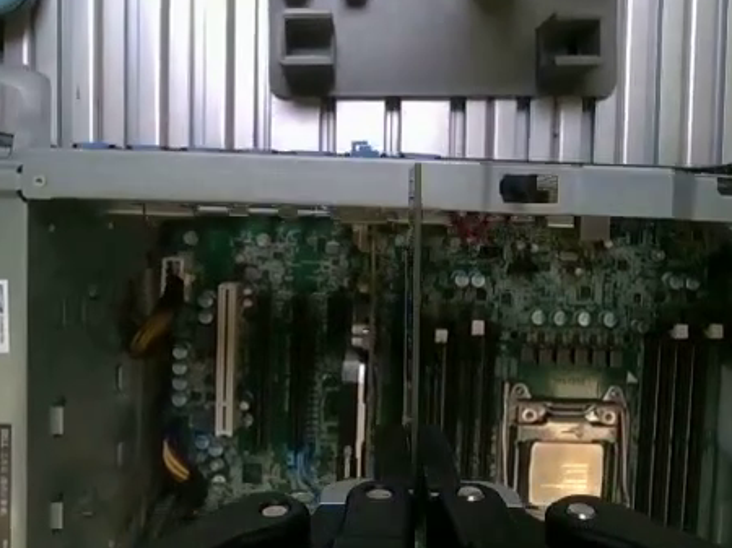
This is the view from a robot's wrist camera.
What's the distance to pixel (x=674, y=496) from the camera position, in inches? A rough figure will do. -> Somewhere near 15 in.
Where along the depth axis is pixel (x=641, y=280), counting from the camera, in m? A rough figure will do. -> Maybe 0.37 m.
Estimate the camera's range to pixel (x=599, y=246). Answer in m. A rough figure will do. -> 0.37 m or so.
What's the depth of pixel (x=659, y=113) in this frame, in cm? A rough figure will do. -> 39 cm, roughly.
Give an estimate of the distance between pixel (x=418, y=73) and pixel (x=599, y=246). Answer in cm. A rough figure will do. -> They're about 15 cm apart.
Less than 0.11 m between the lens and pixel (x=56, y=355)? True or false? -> false
